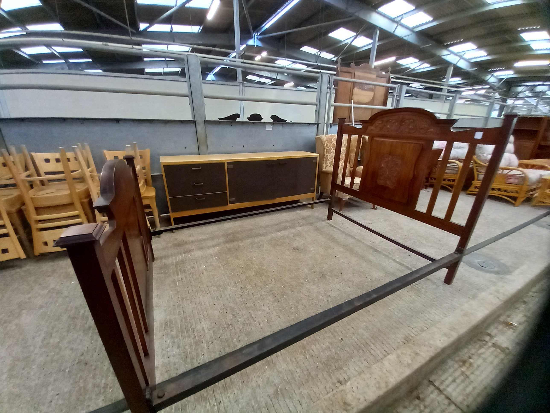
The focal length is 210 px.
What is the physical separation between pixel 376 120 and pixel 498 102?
4.97 m

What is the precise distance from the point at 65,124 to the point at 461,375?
3.16 m

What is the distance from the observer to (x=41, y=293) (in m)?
1.28

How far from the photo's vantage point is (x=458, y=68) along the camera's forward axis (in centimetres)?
740

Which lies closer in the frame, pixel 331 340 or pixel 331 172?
pixel 331 340

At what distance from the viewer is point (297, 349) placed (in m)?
1.00

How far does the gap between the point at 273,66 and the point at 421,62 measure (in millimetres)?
7181

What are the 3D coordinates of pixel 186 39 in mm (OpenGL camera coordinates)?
(-2065, 3908, -4926)

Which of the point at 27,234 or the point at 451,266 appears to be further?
the point at 27,234

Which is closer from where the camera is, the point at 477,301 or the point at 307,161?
the point at 477,301

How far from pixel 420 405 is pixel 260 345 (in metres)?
0.79

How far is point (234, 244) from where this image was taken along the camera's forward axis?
1.84 meters

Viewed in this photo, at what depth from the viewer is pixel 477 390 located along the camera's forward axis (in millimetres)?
893

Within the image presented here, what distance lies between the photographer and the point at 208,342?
1.03 metres

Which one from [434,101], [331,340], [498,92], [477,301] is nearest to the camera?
[331,340]

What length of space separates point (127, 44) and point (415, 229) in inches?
261

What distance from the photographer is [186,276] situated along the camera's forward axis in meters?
1.45

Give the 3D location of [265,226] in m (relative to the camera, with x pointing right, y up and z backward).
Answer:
(-0.10, -0.20, -2.19)

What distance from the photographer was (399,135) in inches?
57.8

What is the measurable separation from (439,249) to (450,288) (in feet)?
1.75

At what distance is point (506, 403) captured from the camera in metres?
0.31

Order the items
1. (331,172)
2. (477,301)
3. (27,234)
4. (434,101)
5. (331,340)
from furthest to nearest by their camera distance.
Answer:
(434,101) > (331,172) > (27,234) > (477,301) > (331,340)

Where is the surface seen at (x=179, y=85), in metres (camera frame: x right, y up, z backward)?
(-1.72, 2.16, -3.78)
